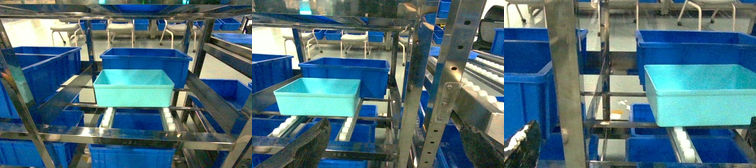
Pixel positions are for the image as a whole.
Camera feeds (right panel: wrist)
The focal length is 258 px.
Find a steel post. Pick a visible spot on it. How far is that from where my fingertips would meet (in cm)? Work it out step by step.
Where the fingertips would meet: at (647, 128), depth ≈ 10.0 cm
Steel post: at (565, 90), depth ≈ 40.0 cm
Ahead = object depth - fingertip depth = 40.0 - 10.0 = 30.0 cm
Right of the fingertips ≈ -10.1 cm
Down from the fingertips ≈ 0.9 cm
Straight-line distance = √(ahead² + right² + down²) = √(30.0² + (-10.1)² + 0.9²) = 31.7 cm
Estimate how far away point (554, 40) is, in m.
0.36
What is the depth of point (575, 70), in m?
0.39
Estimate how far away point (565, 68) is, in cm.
38.3
